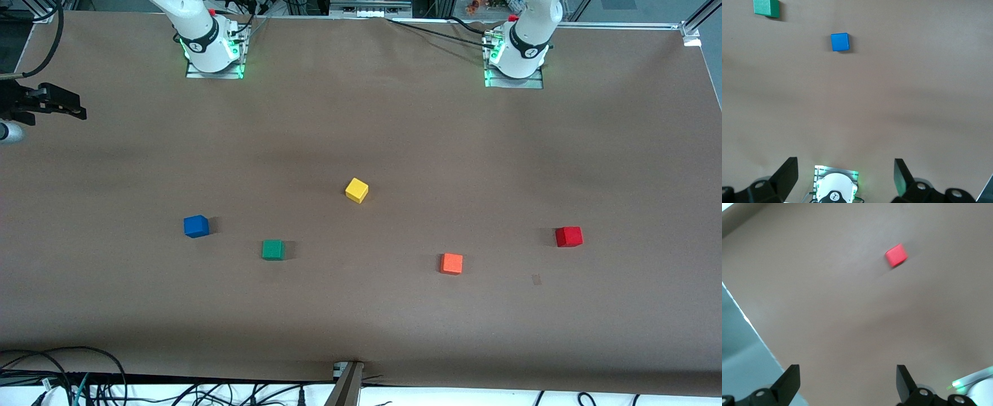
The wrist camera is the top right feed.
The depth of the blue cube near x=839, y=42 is 19.6 inches.
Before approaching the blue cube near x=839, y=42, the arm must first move 1.7 inches left and 8.0 inches up.
